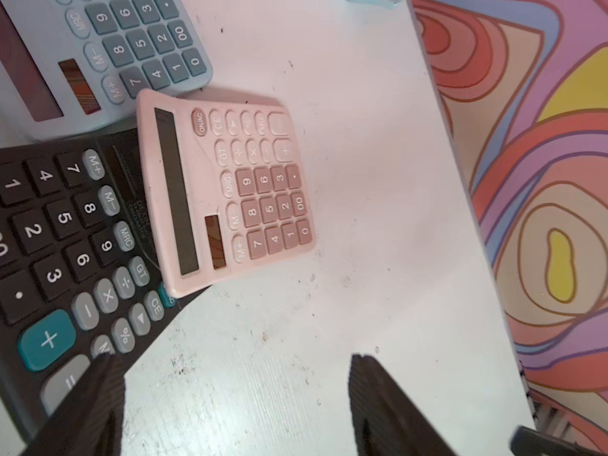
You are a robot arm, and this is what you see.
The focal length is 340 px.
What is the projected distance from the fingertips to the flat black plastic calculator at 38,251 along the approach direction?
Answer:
Around 6.3 cm
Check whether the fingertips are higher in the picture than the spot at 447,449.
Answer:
Yes
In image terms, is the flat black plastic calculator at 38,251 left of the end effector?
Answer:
Yes
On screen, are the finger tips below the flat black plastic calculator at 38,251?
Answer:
Yes
